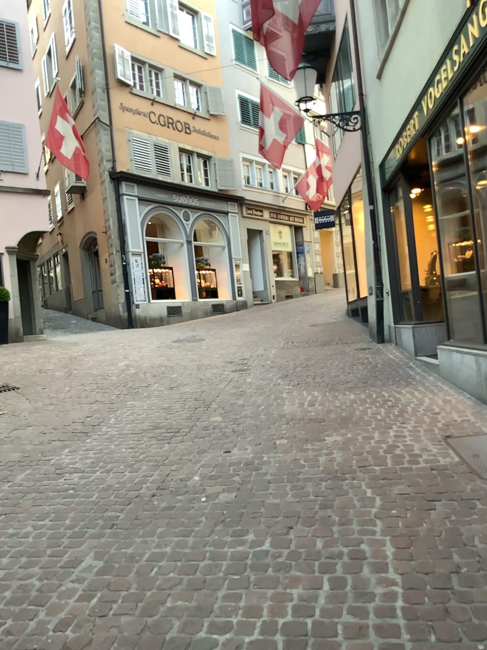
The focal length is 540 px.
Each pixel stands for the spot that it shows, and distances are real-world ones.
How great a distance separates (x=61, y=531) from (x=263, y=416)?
232 cm

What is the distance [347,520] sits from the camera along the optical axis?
273cm

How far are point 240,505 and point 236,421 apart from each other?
1839mm

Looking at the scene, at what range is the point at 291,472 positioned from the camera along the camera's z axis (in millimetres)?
3486

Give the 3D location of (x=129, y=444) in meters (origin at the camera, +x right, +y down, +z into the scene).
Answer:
(-0.94, 1.05, 4.49)

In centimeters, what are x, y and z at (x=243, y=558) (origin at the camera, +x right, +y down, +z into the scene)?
(1, 111, 248)

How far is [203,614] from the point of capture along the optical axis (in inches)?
83.4

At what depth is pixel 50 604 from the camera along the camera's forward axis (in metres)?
2.30

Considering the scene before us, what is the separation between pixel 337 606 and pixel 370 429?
7.35ft

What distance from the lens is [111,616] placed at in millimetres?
2170

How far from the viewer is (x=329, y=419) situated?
4605 mm

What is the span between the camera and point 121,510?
125 inches

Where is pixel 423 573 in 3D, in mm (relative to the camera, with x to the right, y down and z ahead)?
(746, 1053, 2213)

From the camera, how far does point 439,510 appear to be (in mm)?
2738

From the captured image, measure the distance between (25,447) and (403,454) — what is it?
10.3ft

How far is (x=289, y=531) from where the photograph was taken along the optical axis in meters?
2.70
